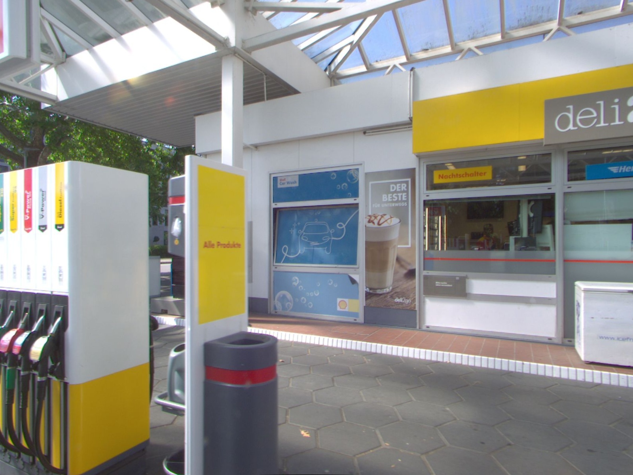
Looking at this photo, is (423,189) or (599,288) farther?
(423,189)

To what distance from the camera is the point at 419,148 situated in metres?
6.29

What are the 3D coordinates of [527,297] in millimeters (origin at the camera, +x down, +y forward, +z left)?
(857, 5837, -3129)

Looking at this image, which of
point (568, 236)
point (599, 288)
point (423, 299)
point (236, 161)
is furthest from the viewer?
point (236, 161)

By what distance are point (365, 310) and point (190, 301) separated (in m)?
3.48

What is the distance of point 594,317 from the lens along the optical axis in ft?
15.5

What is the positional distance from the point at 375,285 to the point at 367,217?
3.83 feet

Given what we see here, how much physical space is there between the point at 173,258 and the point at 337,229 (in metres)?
5.91

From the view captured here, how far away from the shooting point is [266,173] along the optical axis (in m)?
8.01

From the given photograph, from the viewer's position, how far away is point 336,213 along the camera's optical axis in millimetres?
7400

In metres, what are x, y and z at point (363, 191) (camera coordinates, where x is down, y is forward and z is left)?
(-0.79, 7.00, -0.83)

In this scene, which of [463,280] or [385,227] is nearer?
[463,280]

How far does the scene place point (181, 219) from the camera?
1.81m

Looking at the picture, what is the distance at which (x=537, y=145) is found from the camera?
5806mm

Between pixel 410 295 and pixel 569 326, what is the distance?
2.24 metres

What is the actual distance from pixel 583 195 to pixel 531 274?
1267mm

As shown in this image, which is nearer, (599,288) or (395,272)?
(599,288)

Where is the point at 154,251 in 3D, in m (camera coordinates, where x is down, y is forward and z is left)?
(0.07, 2.00, 0.84)

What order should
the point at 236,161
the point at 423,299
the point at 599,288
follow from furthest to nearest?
the point at 236,161 > the point at 423,299 > the point at 599,288

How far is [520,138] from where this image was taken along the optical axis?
18.5ft

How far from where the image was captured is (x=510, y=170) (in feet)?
25.4

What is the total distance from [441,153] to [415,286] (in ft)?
7.01

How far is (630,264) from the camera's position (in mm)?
5316
